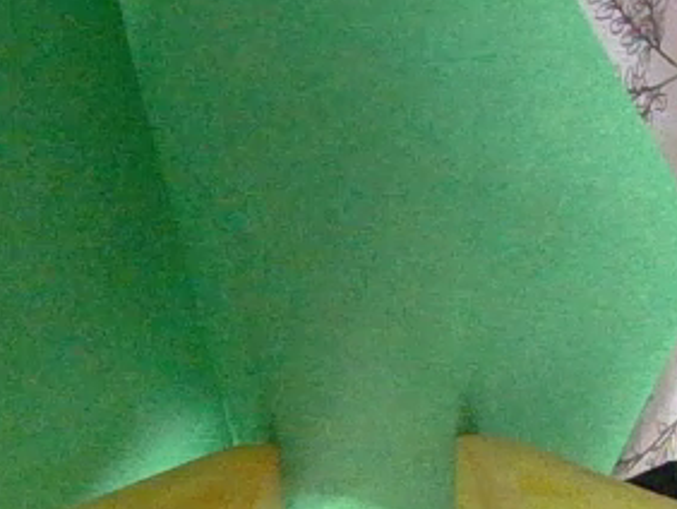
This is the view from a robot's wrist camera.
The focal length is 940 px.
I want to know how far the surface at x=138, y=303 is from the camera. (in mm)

about 97 millimetres

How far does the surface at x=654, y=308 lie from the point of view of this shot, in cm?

about 10.9 centimetres

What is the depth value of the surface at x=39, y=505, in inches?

about 3.8 inches

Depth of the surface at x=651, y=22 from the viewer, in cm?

about 15.1 centimetres

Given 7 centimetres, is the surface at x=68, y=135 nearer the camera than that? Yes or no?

no

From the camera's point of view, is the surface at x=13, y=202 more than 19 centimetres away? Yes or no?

no

